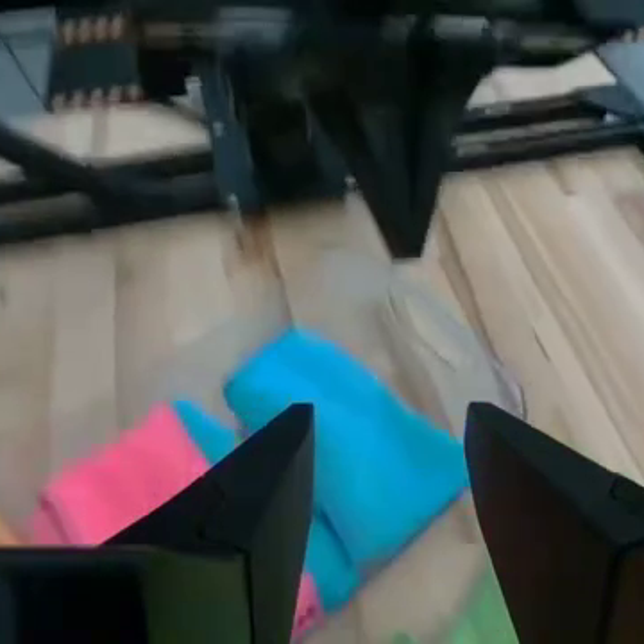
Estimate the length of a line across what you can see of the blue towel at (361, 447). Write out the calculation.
True span ≈ 15.0 cm
Edge pixels: (277, 339), (423, 527)
Apparent span = sqrt((423 - 277)^2 + (527 - 339)^2) = 238 px
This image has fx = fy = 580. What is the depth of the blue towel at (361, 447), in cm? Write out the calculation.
Distance from the camera = focal length * true span / apparent span = 580 * 15.0 / 238 = 36.6 cm
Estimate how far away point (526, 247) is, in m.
0.509
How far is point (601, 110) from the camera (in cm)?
59.7
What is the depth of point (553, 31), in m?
0.209
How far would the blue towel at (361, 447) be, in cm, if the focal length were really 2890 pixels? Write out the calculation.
Distance from the camera = focal length * true span / apparent span = 2890 * 15.0 / 238 = 182.1 cm
